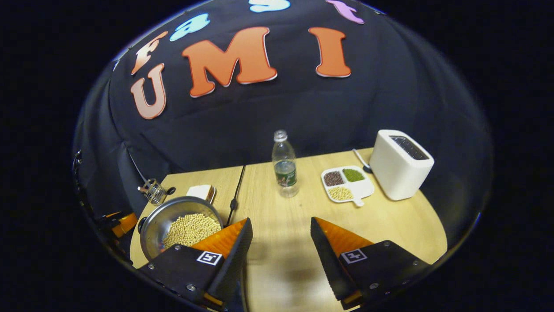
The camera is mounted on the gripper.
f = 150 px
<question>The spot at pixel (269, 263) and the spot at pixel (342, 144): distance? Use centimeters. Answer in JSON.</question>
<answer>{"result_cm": 67.1}</answer>
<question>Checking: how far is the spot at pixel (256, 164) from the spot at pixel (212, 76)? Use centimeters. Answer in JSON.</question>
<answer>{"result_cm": 48.5}</answer>
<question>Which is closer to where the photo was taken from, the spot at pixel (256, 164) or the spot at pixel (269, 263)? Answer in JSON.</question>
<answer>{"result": "spot at pixel (269, 263)"}</answer>
